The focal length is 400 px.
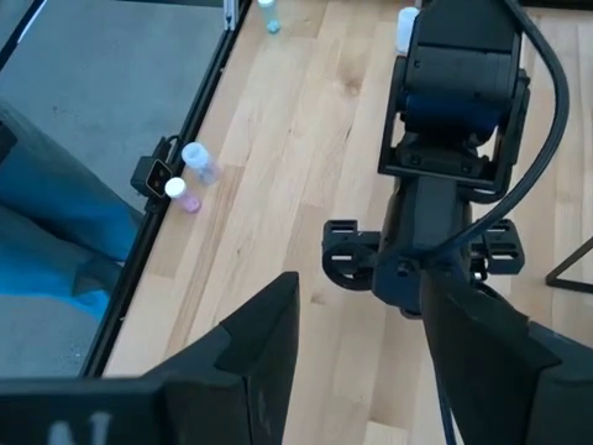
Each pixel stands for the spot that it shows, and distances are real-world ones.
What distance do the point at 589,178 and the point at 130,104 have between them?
5.698ft

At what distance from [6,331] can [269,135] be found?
1391 millimetres

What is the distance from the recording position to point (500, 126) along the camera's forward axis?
23.0 centimetres

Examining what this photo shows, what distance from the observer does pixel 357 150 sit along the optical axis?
1.880 feet

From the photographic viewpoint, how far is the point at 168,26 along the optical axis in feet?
6.33

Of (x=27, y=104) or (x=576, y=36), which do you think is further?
(x=27, y=104)

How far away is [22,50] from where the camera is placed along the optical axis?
6.593 ft

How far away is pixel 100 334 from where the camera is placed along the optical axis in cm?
53.4

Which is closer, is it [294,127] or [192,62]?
[294,127]

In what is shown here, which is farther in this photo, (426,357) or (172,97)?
(172,97)

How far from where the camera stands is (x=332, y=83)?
62.8cm

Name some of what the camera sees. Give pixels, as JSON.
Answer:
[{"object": "person", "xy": [5, 235]}]

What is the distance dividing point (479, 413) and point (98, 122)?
1949 mm

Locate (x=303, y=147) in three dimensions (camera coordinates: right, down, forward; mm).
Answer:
(11, -110, 591)

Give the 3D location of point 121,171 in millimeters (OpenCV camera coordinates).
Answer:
(-691, -204, 1637)

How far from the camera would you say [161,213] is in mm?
591

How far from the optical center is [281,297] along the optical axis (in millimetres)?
87

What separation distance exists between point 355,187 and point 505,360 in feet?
1.62
